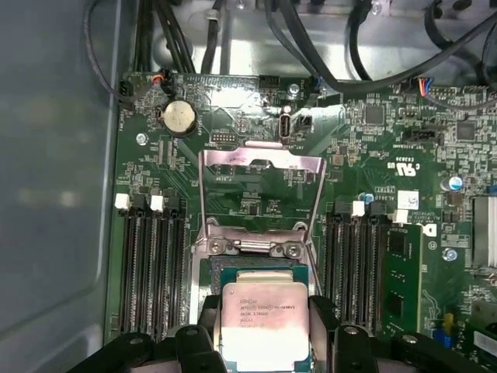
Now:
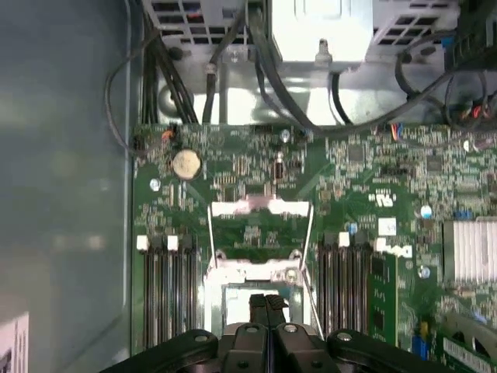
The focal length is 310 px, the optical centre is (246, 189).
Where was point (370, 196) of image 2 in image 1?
[390, 164]
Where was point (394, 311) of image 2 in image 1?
[417, 296]
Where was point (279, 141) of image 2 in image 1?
[286, 96]
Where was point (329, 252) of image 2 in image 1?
[339, 224]
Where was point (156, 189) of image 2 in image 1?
[143, 144]
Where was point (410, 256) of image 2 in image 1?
[434, 235]
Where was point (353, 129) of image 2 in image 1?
[373, 84]
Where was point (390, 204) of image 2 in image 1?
[413, 174]
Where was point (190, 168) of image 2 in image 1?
[183, 120]
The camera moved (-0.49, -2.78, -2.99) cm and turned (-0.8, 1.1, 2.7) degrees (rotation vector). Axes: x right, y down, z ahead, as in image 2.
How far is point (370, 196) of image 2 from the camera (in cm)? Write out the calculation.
In image 1: (390, 164)
Lens distortion: small
Without the rotation = (390, 164) rotated by (0.8, -1.1, -2.7) degrees = (382, 153)
Disparity in y = 153 − 196 = -43 px
Pixels from centre = 153 − 189 = -36 px
Depth = (focal length × move down − pixels from centre × move ahead) ÷ disparity = (310 × (-2.78) − (-36) × (-2.99)) ÷ (-43) = (-861.8 − 107.64) ÷ (-43) = -969.44 ÷ (-43) = 22.5 cm
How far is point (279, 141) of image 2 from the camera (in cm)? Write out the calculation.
In image 1: (286, 96)
Lens distortion: small
Without the rotation = (286, 96) rotated by (0.8, -1.1, -2.7) degrees = (276, 90)
Disparity in y = 90 − 141 = -51 px
Pixels from centre = 90 − 189 = -99 px
Depth = (focal length × move down − pixels from centre × move ahead) ÷ disparity = (310 × (-2.78) − (-99) × (-2.99)) ÷ (-51) = (-861.8 − 296.01) ÷ (-51) = -1157.81 ÷ (-51) = 22.7 cm
